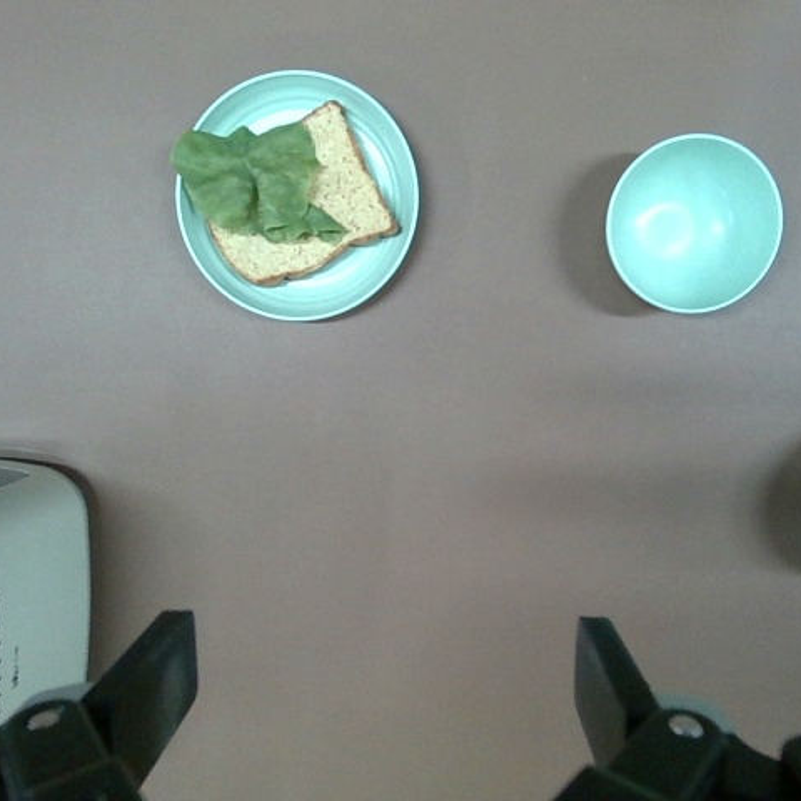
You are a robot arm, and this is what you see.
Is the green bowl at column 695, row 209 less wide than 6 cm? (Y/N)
N
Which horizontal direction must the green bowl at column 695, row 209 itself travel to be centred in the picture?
left
